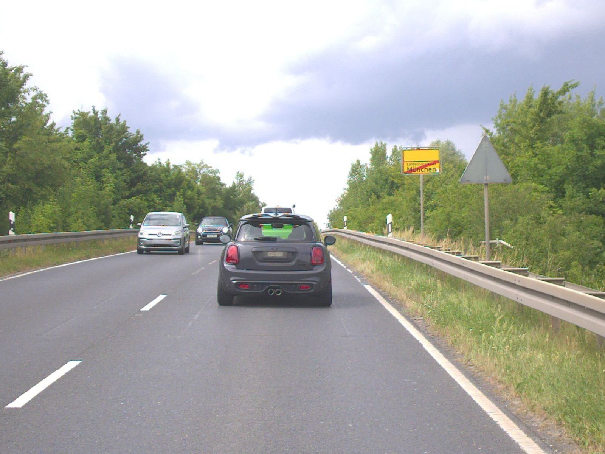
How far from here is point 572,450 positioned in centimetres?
826

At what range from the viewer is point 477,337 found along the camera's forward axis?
14071 millimetres

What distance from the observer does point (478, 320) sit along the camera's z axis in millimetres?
15470

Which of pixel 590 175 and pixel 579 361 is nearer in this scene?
pixel 579 361

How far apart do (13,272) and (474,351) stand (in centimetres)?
1629

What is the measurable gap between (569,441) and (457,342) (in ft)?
19.9

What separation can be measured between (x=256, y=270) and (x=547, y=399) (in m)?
9.43

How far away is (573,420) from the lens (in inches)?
350

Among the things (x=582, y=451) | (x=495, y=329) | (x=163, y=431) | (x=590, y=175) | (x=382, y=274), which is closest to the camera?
(x=582, y=451)

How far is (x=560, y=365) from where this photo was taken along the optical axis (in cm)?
1118

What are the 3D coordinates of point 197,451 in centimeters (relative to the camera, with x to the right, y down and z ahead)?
(-66, 140, 815)

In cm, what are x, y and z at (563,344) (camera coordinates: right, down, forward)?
(261, 116, 1294)

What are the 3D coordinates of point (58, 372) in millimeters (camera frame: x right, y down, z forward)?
(-2225, 1313, 11799)

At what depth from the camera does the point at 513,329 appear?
45.8ft

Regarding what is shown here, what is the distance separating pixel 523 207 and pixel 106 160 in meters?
53.3

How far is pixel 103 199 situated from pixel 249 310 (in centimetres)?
4640

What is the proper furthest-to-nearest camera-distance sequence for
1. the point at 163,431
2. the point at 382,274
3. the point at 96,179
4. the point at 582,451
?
the point at 96,179 > the point at 382,274 > the point at 163,431 > the point at 582,451

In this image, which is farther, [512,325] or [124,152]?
[124,152]

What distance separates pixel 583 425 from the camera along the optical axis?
863cm

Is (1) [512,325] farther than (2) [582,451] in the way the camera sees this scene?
Yes

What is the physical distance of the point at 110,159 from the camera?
78361 mm

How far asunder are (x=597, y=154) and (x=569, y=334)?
71.7 ft

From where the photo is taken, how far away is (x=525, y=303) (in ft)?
52.9
